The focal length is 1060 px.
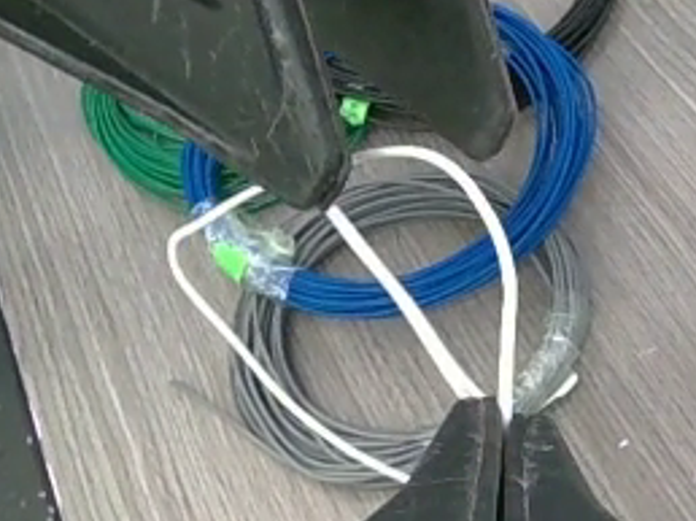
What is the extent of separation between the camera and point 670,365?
326 millimetres

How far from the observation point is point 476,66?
24.3cm

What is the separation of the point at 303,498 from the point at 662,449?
0.115 metres

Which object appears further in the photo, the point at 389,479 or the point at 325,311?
the point at 325,311

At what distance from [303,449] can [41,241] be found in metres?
0.152

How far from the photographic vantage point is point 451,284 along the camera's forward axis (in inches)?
13.41

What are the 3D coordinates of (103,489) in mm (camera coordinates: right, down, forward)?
(-80, 77, 365)

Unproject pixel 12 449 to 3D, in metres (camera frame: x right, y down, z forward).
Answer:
(-0.114, 0.065, 0.382)

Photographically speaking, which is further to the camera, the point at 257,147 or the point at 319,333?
the point at 319,333

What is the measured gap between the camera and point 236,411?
1.200 ft

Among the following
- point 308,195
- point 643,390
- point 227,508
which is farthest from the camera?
point 227,508

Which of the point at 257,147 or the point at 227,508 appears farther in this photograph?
the point at 227,508

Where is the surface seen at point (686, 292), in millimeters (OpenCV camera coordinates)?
(112, 11, 338)

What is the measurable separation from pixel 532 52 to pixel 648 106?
4.8 cm

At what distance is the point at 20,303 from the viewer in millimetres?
418

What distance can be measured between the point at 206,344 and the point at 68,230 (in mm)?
85

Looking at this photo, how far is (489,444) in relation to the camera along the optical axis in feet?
0.401

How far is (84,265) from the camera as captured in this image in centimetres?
41.9

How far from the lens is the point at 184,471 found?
36.0 cm

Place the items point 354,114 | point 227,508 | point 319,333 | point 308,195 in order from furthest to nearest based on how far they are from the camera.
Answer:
1. point 354,114
2. point 319,333
3. point 227,508
4. point 308,195

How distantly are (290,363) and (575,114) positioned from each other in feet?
0.426

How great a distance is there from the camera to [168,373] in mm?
382

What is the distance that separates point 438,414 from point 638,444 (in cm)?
6.5
